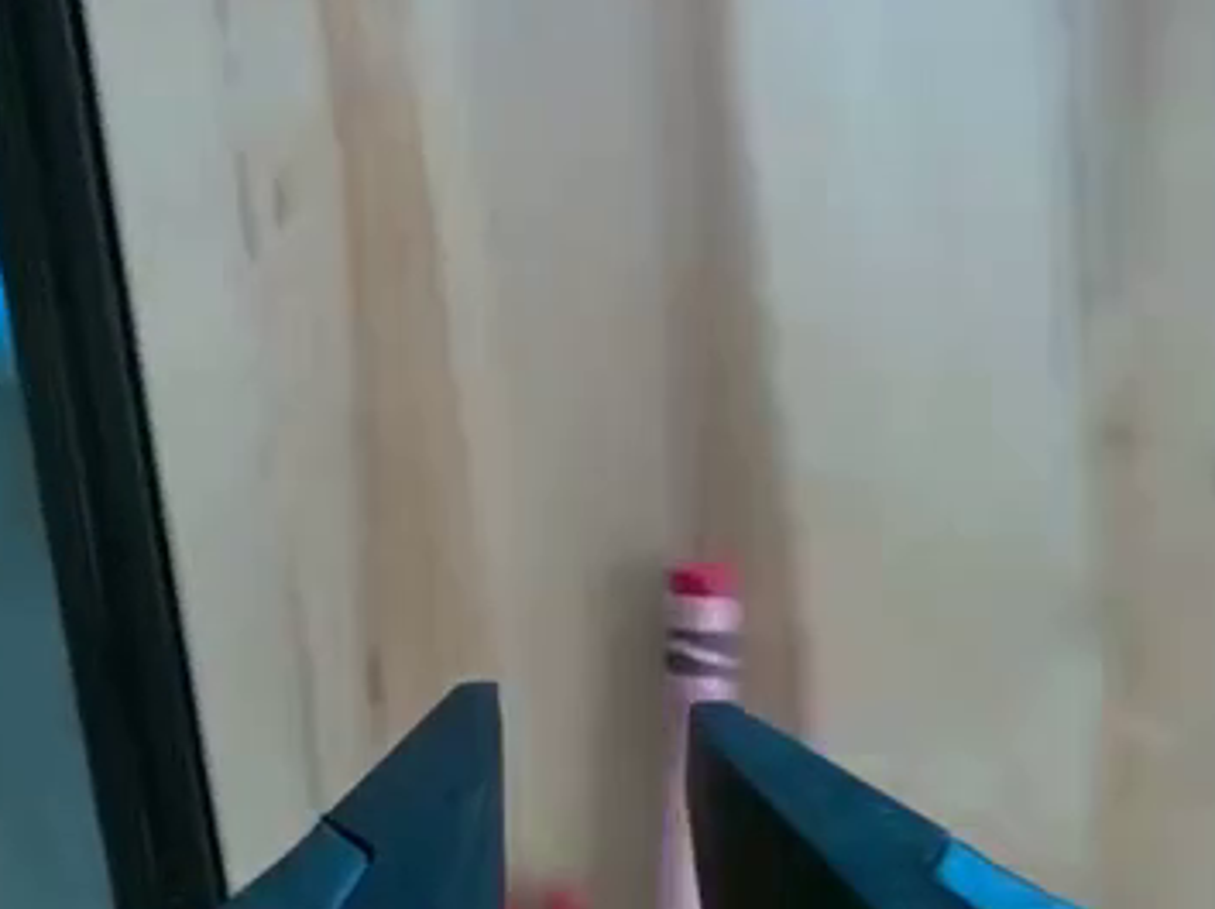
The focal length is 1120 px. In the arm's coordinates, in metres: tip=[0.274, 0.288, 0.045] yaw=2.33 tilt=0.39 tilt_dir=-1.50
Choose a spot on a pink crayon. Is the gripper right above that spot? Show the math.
Pink crayon: at (698, 584)
Where the gripper would land: (696, 642)
Error right in the picture ≈ 0.001 m
Error up in the picture ≈ 0.008 m
Picture right, in the arm's axes = (cos(yaw), sin(yaw)) = (cos(2.33), sin(2.33)) = (-0.688, 0.725)
Picture up, in the arm's axes = (-sin(yaw), cos(yaw)) = (-0.725, -0.688)
Move = error right × picture right + error up × picture up = 0.001 × (-0.688, 0.725) + 0.008 × (-0.725, -0.688) = (-0.006, -0.005) m
Goal = tip + move = (0.274, 0.288) + (-0.006, -0.005) = (0.268, 0.283) m
Distance to move = √((-0.006)² + (-0.005)²) = 0.008 m
Lined up (within 0.02 m)? 0.008 < 0.02, so yes
